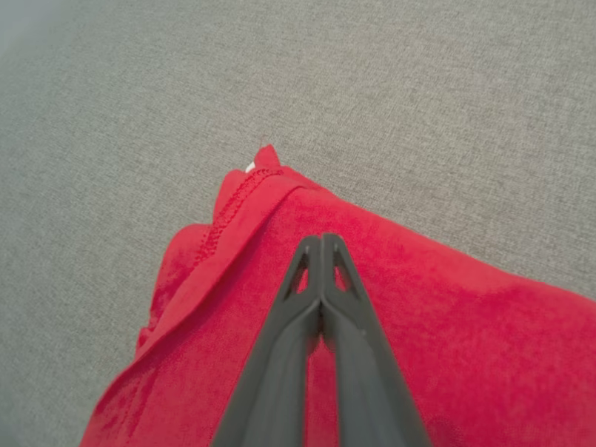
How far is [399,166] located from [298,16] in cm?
14.7

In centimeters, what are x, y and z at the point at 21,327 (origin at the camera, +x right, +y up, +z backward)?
(-16.8, -6.3, -22.2)

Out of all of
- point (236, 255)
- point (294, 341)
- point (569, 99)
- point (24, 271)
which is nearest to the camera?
point (294, 341)

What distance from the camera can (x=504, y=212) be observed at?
0.158 metres

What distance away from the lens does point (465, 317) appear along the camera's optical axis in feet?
0.390

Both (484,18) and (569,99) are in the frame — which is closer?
(569,99)

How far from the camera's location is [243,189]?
145 millimetres

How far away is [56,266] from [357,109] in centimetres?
20.4

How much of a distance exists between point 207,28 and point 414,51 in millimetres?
159

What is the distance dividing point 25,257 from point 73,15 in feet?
0.871

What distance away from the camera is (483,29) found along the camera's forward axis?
0.206 metres

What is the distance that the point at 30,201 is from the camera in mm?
253

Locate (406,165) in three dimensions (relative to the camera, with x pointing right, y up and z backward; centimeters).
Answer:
(5.4, 2.9, -18.0)

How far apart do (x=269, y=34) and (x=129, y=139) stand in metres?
0.120

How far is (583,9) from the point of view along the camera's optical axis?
197 millimetres

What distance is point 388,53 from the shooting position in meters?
0.216

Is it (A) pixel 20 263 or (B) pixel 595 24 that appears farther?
(A) pixel 20 263

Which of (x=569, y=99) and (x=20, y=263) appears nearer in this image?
(x=569, y=99)

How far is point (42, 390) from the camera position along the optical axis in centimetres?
20.5

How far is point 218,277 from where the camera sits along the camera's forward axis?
135 millimetres

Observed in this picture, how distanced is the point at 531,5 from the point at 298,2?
15.2 cm

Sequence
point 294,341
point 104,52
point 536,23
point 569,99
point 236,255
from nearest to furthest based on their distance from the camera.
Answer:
point 294,341, point 236,255, point 569,99, point 536,23, point 104,52

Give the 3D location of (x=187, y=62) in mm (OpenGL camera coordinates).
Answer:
(-80, 117, -263)
